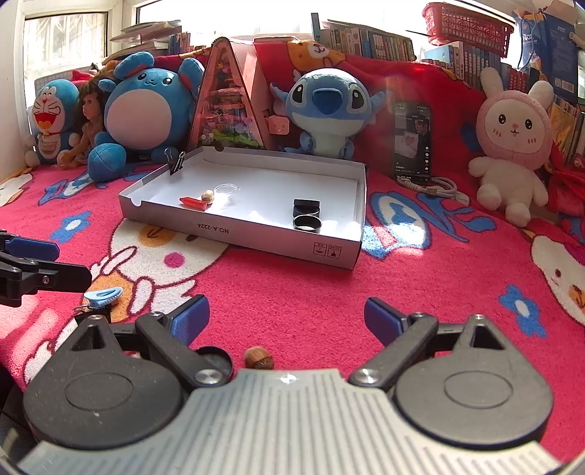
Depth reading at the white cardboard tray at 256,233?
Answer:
Estimated at 27cm.
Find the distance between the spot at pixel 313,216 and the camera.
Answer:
The camera is 34cm from the spot at pixel 313,216.
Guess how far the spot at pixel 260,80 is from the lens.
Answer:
Maybe 47cm.
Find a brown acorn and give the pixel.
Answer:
259,357
